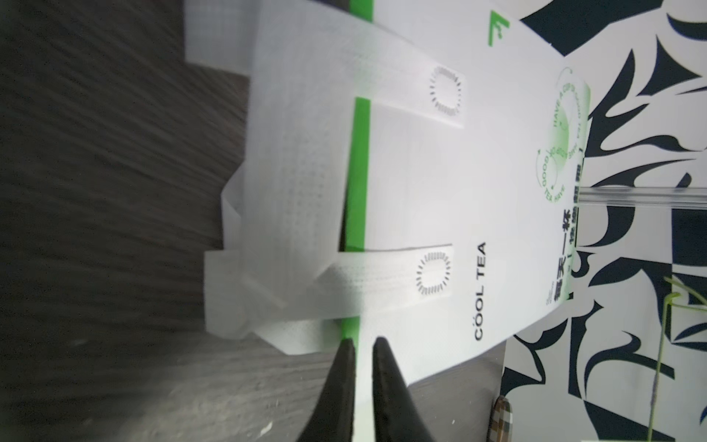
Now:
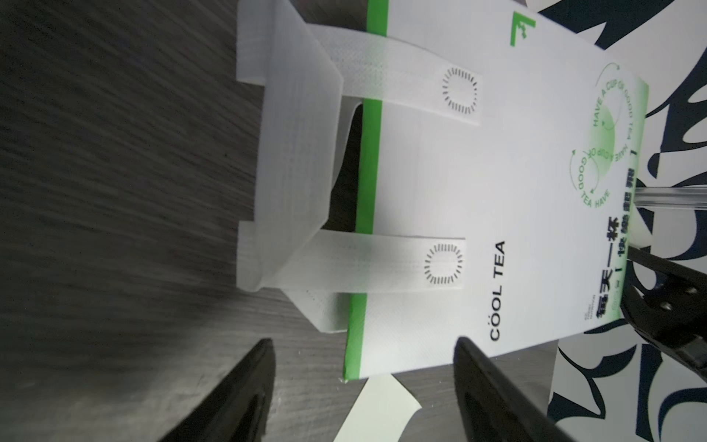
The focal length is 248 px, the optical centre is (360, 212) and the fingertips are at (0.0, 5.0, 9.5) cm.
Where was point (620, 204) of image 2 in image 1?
[571, 197]
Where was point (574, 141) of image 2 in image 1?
[539, 141]
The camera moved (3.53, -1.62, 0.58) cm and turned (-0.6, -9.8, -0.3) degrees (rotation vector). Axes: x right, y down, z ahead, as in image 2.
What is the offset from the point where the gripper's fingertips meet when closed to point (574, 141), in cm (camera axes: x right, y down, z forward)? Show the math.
In image 1: (539, 141)
Lens distortion: small
With the camera's turn undone = (539, 141) rotated by (0.6, 9.8, 0.3) degrees = (615, 128)
Shift in x = 615 - 574 = 41 px
Pixels from centre = 615 - 360 = 255 px
Depth = (focal length * move right - pixels from centre * move ahead) / shift = (248 * 3.53 - 255 * 0.58) / 41 = (875.44 - 147.9) / 41 = 727.54 / 41 = 17.7 cm
Right of the camera: about 15.3 cm
Down from the camera: about -4.7 cm
From the fingertips = (right, down, depth) - fingertips = (15.3, -4.7, 17.7) - (0.0, 5.0, 9.5) = (15.3, -9.7, 8.2) cm
Would the fingertips close on that exact spot? no
